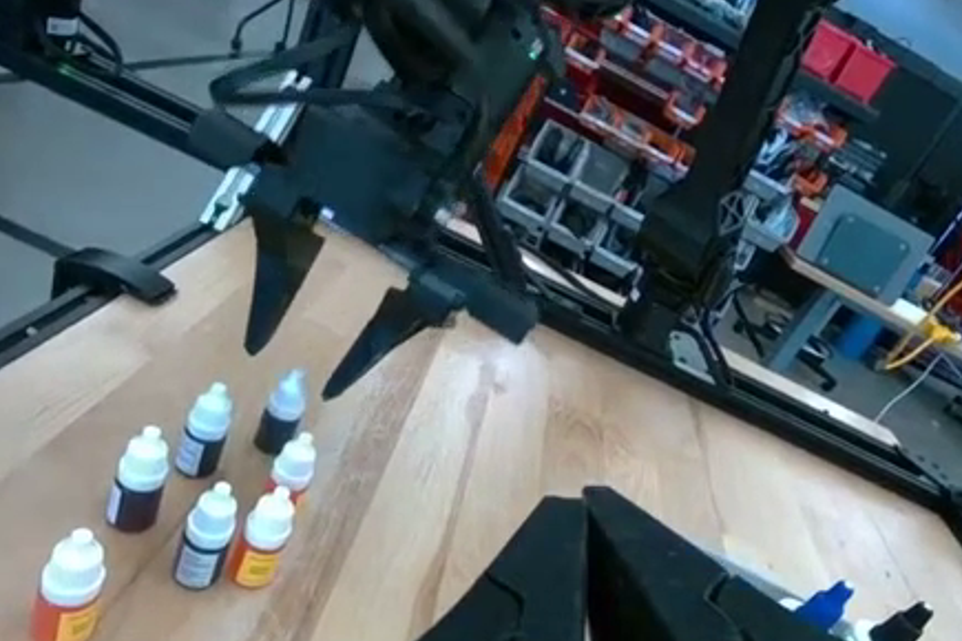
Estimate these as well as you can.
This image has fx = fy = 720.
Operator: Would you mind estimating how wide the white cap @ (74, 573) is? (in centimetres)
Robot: 1.7 cm
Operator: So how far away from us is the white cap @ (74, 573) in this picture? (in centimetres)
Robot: 22.8 cm
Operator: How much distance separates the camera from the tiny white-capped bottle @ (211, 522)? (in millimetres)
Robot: 271 mm
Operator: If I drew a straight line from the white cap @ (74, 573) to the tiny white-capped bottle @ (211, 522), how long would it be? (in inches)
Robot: 2.0 in
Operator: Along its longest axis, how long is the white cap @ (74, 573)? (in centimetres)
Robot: 2.5 cm
